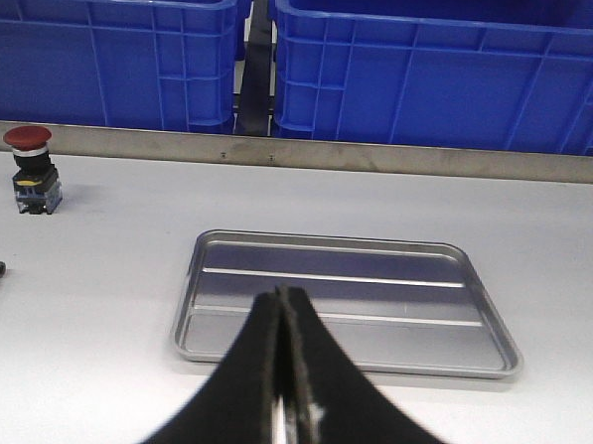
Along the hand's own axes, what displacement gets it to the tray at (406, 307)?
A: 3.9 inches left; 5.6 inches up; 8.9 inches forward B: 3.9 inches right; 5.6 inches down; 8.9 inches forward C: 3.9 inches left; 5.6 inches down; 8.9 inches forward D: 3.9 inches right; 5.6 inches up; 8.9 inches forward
B
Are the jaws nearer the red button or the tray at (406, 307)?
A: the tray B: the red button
A
